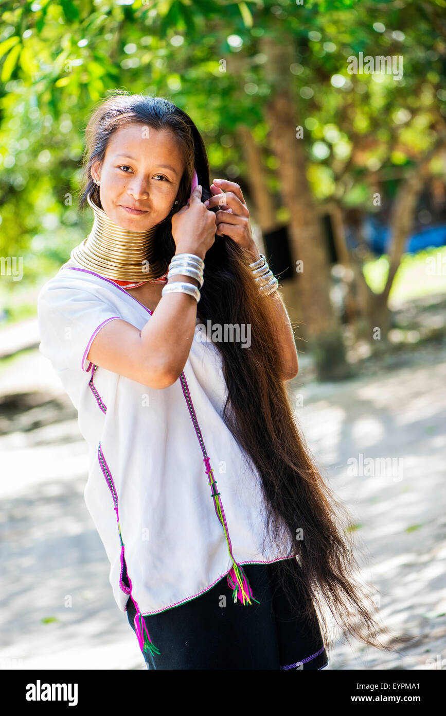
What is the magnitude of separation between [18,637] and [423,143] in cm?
1383

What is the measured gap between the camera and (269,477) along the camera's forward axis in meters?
1.83

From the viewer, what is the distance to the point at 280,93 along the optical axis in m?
9.05

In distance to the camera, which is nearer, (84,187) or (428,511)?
(84,187)

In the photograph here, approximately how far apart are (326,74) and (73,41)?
8722 millimetres

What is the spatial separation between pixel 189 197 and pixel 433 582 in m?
2.92

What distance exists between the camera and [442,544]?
175 inches

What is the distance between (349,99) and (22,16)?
967 centimetres

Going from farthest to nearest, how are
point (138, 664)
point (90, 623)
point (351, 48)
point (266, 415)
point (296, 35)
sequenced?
point (296, 35) > point (351, 48) > point (90, 623) > point (138, 664) > point (266, 415)

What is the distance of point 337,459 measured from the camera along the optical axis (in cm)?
685

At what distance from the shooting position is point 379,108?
13.1 meters

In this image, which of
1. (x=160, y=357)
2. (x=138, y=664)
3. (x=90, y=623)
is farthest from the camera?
(x=90, y=623)

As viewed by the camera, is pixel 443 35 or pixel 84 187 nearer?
pixel 84 187

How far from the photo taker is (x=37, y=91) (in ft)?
14.1

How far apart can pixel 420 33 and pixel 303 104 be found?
3.59m

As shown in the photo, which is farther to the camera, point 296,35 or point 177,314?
point 296,35

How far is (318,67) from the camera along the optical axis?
11.4 meters

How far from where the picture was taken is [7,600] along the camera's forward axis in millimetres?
5125

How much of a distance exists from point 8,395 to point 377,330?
27.8ft

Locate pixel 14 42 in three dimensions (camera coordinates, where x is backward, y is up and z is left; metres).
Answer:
(-3.54, 1.49, 0.99)

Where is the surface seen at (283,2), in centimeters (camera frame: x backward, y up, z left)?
(-518, 246, -42)

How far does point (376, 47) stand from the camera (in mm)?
9961

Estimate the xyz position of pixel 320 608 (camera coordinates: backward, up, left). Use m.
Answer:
(-1.92, -0.64, -0.25)
